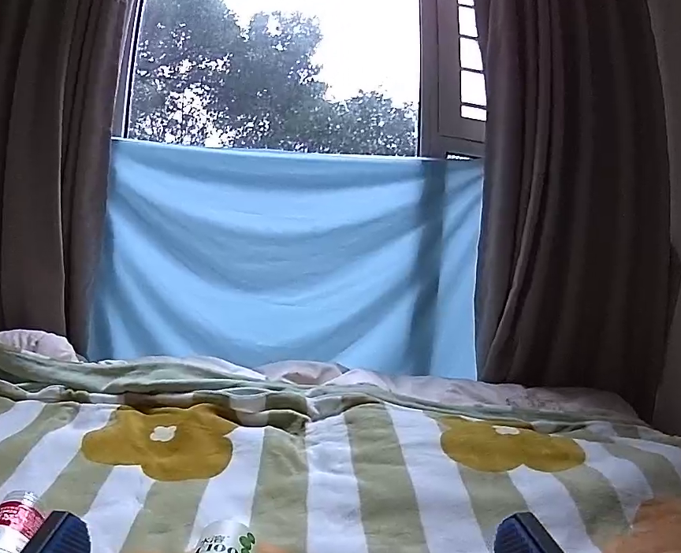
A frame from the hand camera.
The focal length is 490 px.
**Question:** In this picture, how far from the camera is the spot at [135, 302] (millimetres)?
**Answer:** About 1288 millimetres.

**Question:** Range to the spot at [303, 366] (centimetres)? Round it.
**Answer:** About 110 centimetres.

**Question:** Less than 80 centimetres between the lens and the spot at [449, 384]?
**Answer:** No.

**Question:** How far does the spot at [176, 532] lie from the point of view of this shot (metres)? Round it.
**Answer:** About 0.48 metres.

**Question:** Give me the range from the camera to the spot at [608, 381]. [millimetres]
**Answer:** About 1209 millimetres.

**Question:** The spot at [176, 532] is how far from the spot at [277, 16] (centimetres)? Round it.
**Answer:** About 137 centimetres.

